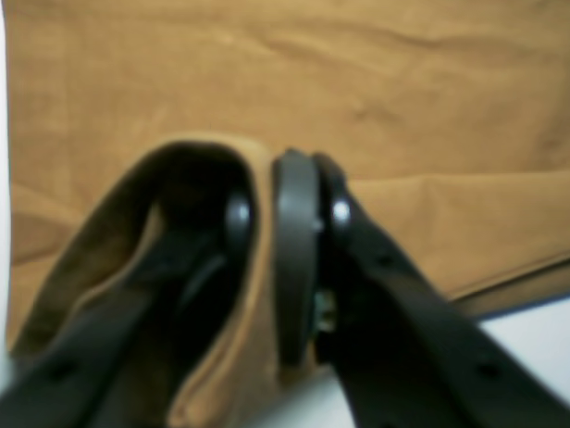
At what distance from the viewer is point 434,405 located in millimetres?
65

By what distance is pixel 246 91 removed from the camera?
0.225m

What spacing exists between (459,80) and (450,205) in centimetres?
7.7

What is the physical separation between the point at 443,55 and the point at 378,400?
223 millimetres

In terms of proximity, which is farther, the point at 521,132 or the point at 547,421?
the point at 521,132

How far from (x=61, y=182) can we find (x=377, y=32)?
165 millimetres

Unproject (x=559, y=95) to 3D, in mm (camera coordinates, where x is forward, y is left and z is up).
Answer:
(283, -154, 66)

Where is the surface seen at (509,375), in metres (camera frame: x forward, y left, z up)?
(0.064, -0.028, -0.020)

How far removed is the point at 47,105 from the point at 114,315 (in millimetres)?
150

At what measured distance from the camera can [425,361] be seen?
0.223 ft

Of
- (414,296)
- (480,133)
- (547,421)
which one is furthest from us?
(480,133)

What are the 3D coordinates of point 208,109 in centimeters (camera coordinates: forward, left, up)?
(21.8, 3.3, 4.5)

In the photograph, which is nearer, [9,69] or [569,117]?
[9,69]

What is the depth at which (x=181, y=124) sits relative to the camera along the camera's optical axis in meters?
0.213

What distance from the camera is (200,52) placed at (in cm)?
22.1

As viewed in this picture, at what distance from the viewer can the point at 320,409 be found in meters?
0.205

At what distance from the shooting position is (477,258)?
0.727 feet

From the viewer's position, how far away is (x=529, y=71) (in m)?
0.279

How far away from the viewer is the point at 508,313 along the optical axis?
0.768 ft

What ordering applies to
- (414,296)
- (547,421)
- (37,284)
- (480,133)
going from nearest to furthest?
1. (547,421)
2. (414,296)
3. (37,284)
4. (480,133)

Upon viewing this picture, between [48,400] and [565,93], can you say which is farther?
[565,93]

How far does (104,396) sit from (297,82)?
0.636 ft

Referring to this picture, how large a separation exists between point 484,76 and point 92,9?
196 millimetres
